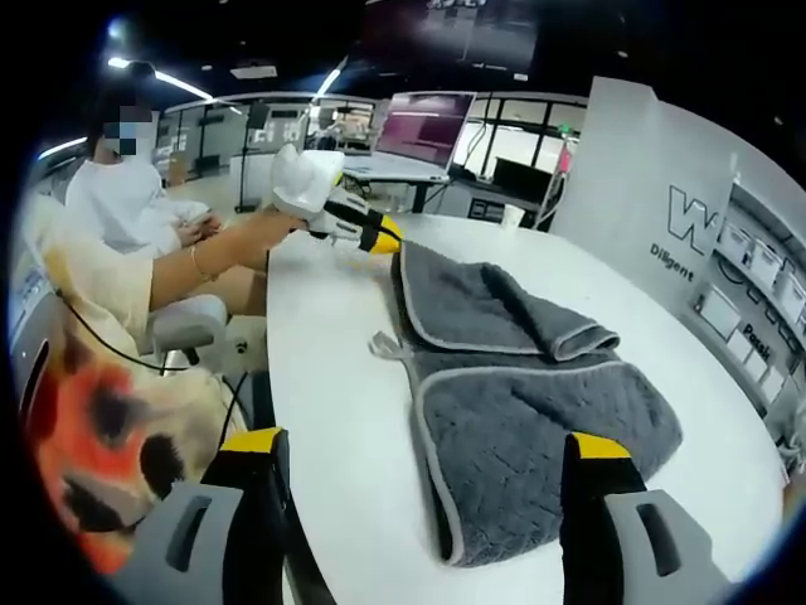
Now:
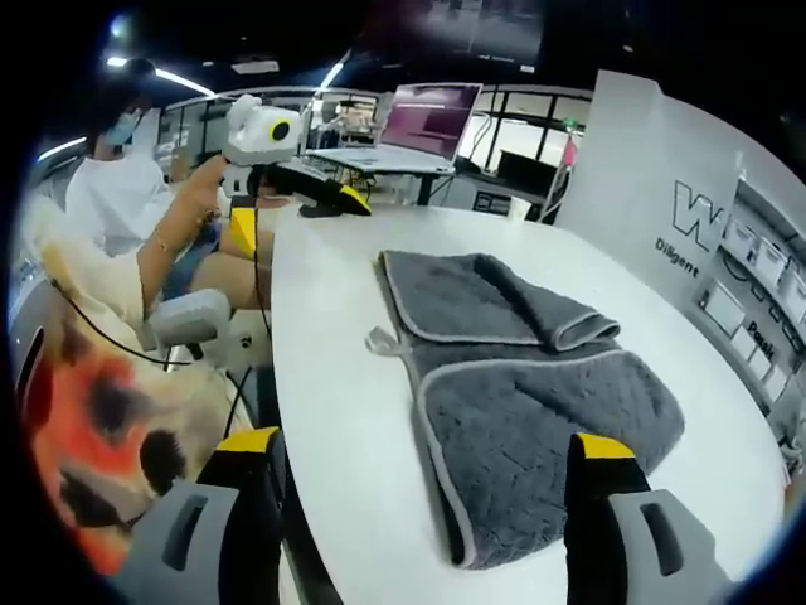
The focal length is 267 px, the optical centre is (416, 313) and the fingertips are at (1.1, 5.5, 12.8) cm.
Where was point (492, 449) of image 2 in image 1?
[484, 451]
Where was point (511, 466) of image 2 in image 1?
[503, 469]
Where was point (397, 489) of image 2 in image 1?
[392, 489]
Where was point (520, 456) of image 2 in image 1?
[513, 460]
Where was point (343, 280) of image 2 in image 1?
[345, 286]
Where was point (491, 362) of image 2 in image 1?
[490, 369]
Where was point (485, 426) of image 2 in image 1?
[479, 429]
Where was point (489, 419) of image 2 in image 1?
[483, 422]
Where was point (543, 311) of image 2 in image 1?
[543, 322]
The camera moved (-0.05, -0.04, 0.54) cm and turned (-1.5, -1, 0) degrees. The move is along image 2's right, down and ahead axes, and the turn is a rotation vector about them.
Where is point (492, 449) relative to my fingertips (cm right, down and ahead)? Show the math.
Same point in image 1: (484, 451)
Lens distortion: too large to triangulate
Depth: about 16.3 cm
Right of the camera: about 5.3 cm
Down from the camera: about 9.5 cm
Offset = (right, down, depth) - fingertips = (5.3, 9.5, 16.3) - (1.1, 5.5, 12.8) = (4.2, 4.0, 3.5) cm
Is that point where the fingertips would close? no
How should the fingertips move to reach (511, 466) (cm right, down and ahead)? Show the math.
Same point in image 1: (503, 469)
Lens distortion: too large to triangulate
Depth: about 15.3 cm
Right of the camera: about 6.6 cm
Down from the camera: about 10.5 cm
Offset = (right, down, depth) - fingertips = (6.6, 10.5, 15.3) - (1.1, 5.5, 12.8) = (5.5, 5.0, 2.5) cm
Is that point where the fingertips would close? no
